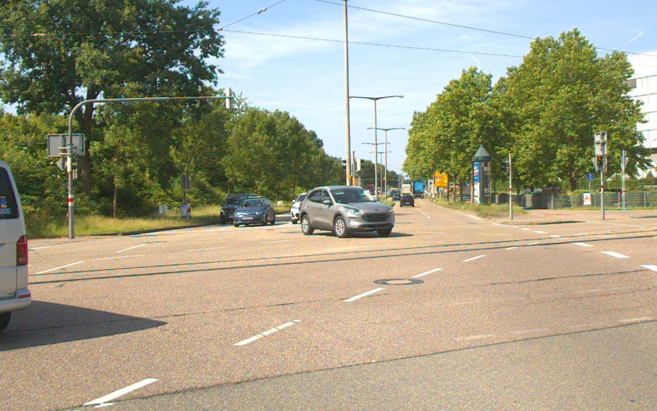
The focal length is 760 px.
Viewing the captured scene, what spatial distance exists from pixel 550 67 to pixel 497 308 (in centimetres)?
6381

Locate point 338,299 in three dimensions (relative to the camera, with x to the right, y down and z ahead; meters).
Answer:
(0.15, 1.29, 10.95)

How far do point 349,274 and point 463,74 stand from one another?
62.7 m

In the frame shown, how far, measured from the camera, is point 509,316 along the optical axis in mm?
9193

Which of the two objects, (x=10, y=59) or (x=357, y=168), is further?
(x=10, y=59)

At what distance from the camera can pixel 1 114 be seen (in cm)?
5593

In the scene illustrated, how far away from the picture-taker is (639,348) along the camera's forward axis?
7312mm

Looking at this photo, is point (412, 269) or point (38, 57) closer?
point (412, 269)

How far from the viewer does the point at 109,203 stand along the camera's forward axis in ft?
171

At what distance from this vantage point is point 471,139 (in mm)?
69679

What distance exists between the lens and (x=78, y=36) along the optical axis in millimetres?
49112

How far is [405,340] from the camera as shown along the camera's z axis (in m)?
7.96

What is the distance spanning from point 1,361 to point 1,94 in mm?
48174

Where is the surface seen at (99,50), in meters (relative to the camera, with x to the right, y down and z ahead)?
(-14.03, -9.05, 46.66)

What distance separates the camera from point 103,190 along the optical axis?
178 ft

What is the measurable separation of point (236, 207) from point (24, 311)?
3390 cm

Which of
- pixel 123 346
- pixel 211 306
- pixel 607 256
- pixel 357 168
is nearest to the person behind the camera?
pixel 123 346

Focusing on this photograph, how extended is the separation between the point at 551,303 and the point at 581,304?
0.41m

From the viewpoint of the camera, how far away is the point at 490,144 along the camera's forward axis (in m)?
74.0

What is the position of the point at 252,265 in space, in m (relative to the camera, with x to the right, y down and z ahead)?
(-1.61, 1.22, 16.21)

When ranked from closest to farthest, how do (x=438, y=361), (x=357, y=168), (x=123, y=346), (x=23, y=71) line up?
(x=438, y=361), (x=123, y=346), (x=357, y=168), (x=23, y=71)

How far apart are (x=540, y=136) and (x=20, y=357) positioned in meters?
64.9

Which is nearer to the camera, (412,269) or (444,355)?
(444,355)
